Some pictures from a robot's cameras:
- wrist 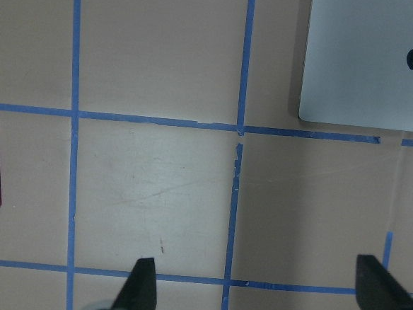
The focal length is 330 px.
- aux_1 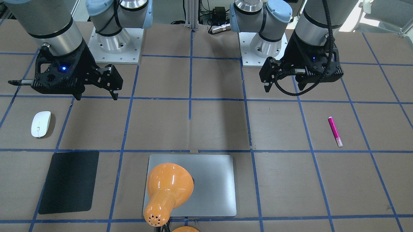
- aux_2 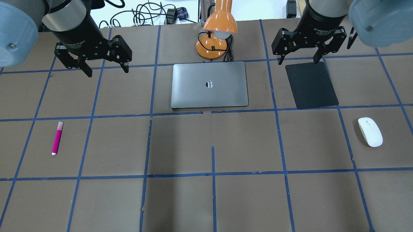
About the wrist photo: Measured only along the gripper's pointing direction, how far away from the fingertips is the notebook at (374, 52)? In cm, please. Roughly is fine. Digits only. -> 31
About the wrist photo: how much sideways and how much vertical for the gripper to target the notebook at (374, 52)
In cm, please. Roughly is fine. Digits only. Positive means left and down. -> [-19, -15]
